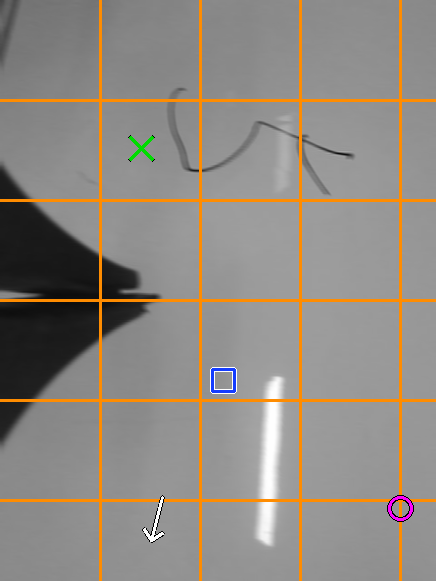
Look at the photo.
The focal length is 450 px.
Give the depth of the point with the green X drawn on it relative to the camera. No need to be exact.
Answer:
around 41 cm
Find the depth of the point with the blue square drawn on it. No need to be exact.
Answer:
around 35 cm
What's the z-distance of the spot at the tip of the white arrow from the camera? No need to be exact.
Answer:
around 32 cm
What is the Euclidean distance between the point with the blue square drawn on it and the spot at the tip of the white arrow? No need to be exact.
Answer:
around 12 cm
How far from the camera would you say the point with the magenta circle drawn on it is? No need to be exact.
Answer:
around 32 cm
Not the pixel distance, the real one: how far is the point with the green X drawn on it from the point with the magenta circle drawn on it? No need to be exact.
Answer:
around 36 cm
